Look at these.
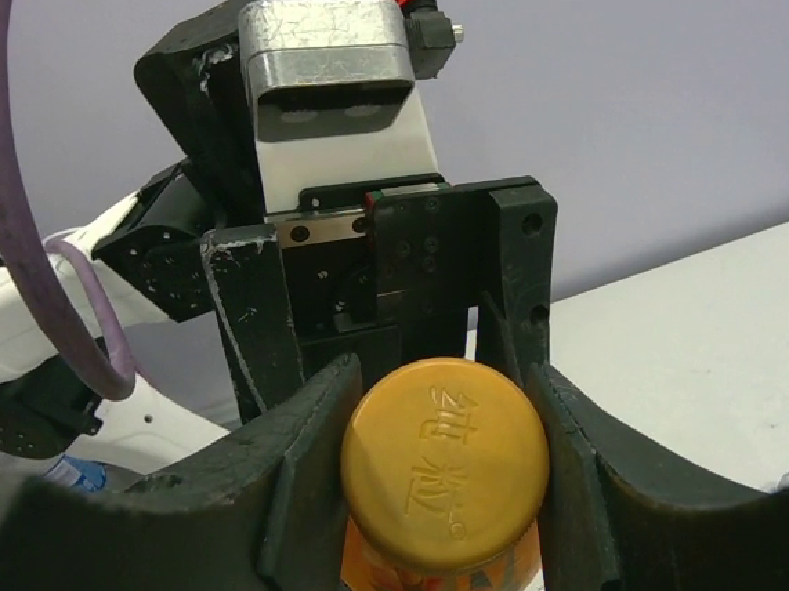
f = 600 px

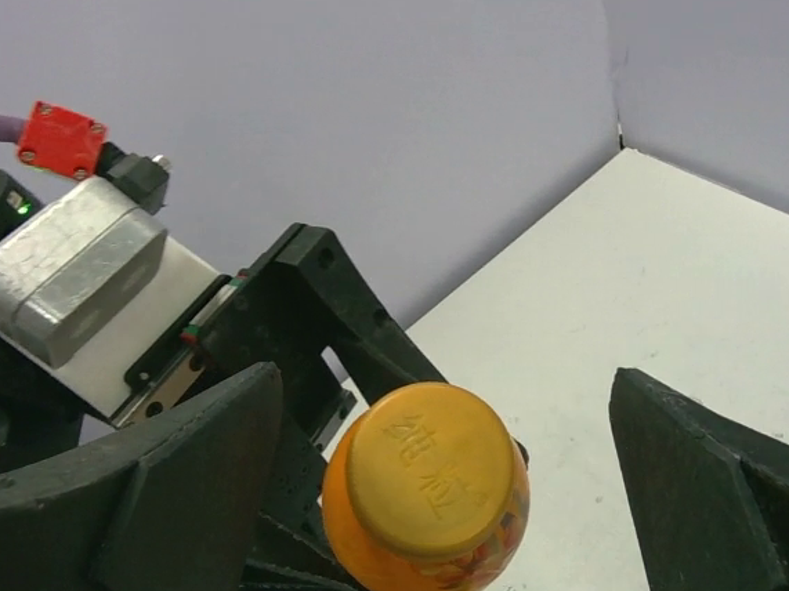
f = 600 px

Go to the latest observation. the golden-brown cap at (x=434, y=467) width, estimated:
3.8 cm.
